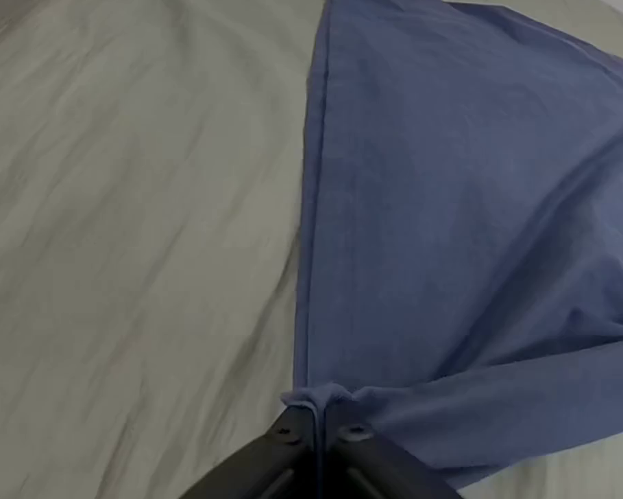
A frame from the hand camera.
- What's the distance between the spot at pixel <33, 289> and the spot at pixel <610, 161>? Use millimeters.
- Just about 389 millimeters.
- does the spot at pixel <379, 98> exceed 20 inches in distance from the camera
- no
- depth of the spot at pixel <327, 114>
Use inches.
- Approximately 9.2 inches.
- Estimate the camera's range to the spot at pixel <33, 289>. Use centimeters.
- Estimated at 15.7 centimeters.
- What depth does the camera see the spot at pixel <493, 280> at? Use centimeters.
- Roughly 18.9 centimeters from the viewpoint.
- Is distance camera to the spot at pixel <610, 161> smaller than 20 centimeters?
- no
